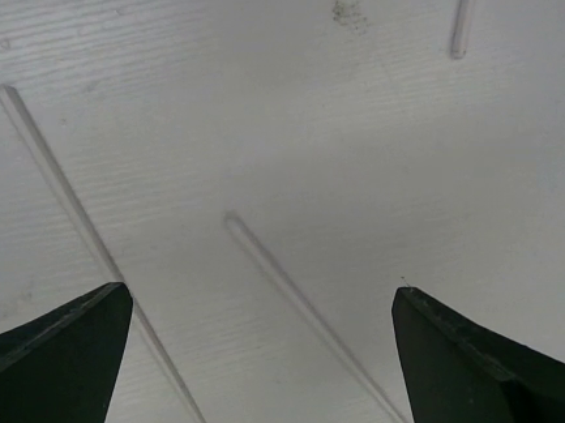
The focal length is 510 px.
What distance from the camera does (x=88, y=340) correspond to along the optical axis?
118 millimetres

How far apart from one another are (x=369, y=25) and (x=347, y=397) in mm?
215

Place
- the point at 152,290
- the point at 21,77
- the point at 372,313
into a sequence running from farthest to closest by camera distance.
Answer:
the point at 372,313, the point at 152,290, the point at 21,77

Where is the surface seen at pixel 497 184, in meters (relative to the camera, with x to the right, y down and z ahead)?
(0.127, -0.016, 0.301)

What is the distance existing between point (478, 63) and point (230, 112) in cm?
14.0

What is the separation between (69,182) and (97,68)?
5.8cm

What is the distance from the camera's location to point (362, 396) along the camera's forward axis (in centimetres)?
31.1

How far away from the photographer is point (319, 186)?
11.07 inches

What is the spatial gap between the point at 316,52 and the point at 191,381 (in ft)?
0.637

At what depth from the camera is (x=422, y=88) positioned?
0.281m

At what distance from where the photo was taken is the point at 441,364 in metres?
0.108

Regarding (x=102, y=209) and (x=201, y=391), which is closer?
(x=102, y=209)

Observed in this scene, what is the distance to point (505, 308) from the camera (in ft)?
1.044

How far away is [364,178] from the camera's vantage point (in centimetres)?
28.5

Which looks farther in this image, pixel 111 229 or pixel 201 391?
pixel 201 391

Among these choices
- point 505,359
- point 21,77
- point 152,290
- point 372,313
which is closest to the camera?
point 505,359

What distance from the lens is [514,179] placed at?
302mm

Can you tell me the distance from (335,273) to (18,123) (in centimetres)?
18.1

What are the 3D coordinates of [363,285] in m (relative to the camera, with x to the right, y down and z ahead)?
(0.047, 0.043, 0.297)

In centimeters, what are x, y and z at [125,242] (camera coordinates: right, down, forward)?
(-8.2, 1.6, 26.7)

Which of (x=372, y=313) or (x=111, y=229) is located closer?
(x=111, y=229)

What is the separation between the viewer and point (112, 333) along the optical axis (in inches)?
5.41

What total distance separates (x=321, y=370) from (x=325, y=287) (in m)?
0.052
